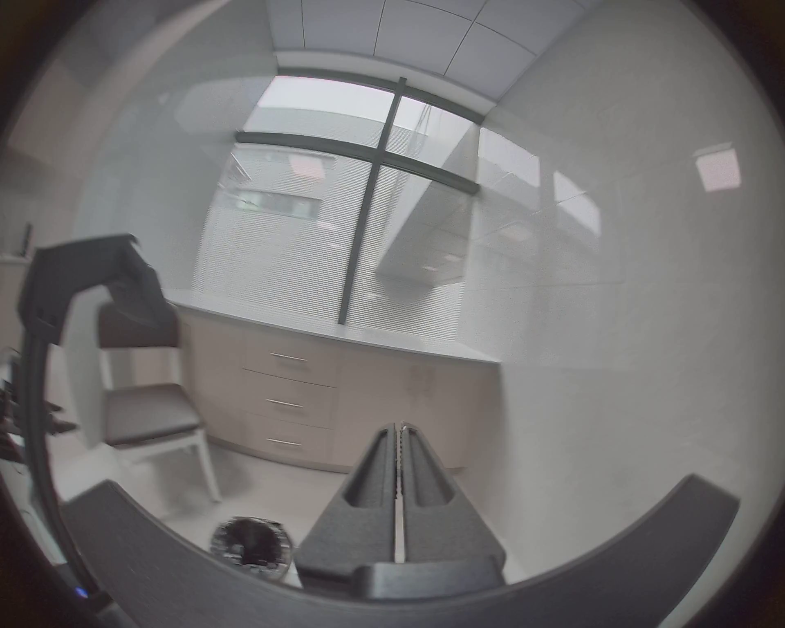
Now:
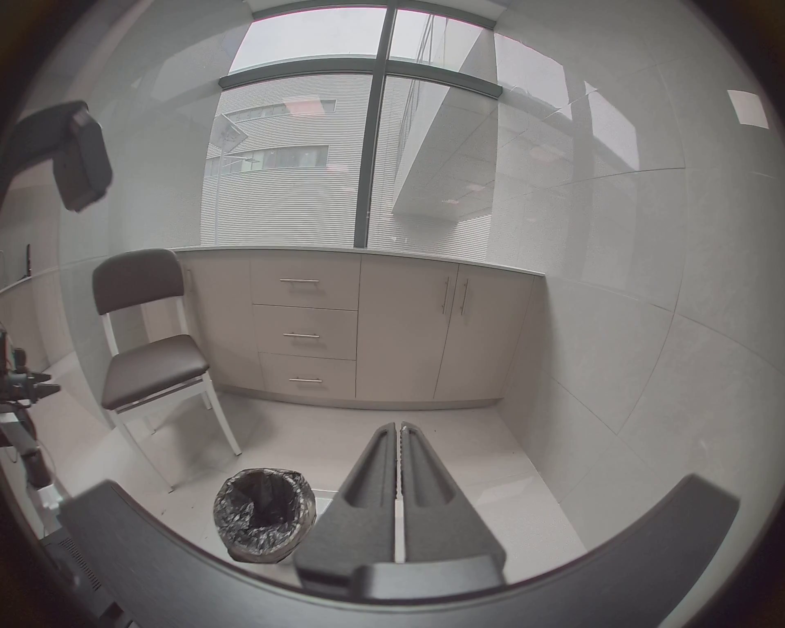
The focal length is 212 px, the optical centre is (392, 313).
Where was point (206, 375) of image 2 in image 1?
[200, 430]
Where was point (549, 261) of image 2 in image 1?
[506, 348]
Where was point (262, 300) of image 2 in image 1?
[253, 367]
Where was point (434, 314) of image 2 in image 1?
[403, 394]
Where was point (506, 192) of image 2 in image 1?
[475, 281]
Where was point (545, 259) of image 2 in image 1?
[503, 346]
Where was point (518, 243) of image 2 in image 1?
[482, 328]
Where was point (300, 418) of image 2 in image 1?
[275, 475]
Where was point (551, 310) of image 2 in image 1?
[506, 391]
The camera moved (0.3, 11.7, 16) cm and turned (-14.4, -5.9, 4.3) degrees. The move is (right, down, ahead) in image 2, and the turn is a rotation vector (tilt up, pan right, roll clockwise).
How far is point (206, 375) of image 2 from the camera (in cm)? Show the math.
Match in image 1: (200, 430)
Lens distortion: too large to triangulate
Estimated depth ≈ 52.9 cm
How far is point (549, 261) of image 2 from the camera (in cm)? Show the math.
Match in image 1: (506, 348)
Lens distortion: too large to triangulate
Estimated depth ≈ 77.9 cm
